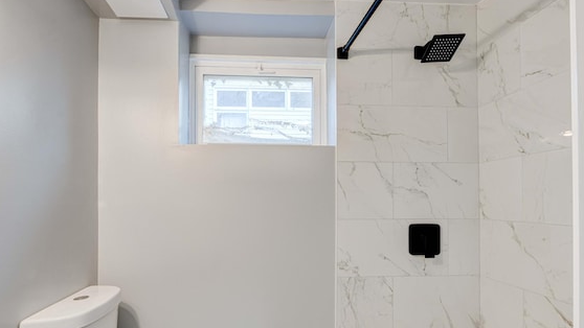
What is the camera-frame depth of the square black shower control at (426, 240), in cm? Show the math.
Edges: (424, 223), (424, 257)
True size parallel to the image plane ≈ 17.2 cm
Size in the image = 257 - 223 = 34 px
Focal length ≈ 330 px
Distance from the camera = focal length × true size / size in the image = 330 × 17.2 / 34 = 166.9 cm
